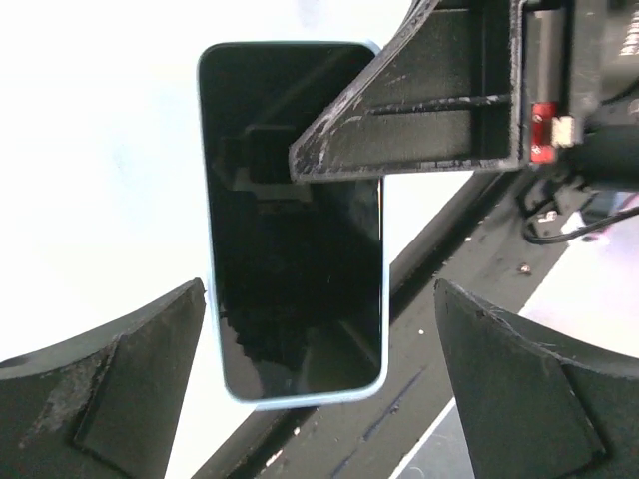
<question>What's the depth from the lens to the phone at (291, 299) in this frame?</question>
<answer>About 162 mm</answer>
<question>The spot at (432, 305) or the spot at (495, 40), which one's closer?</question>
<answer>The spot at (495, 40)</answer>
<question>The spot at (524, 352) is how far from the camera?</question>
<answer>About 81 mm</answer>
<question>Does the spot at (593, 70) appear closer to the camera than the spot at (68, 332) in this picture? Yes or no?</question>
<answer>Yes</answer>
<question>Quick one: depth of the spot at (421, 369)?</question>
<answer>About 338 mm</answer>
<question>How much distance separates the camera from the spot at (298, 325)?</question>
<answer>About 164 mm</answer>
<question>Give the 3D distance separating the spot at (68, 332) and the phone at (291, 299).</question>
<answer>About 133 mm</answer>
